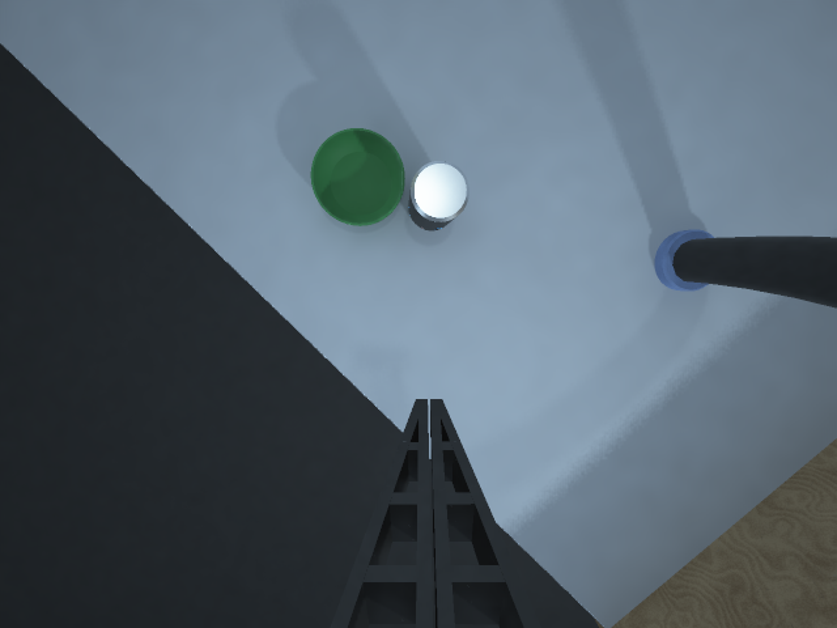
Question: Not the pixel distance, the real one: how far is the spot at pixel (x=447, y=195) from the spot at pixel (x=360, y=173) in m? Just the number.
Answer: 0.17

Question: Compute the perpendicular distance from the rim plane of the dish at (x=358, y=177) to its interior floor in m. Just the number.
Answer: 0.04

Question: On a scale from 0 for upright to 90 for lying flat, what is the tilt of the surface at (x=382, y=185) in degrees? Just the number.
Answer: 90

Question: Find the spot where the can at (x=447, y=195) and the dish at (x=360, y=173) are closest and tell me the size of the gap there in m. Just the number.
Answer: 0.01

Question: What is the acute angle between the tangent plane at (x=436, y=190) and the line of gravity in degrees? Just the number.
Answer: 90

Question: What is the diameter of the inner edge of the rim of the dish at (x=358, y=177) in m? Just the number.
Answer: 0.12

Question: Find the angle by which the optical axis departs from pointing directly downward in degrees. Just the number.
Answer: 8

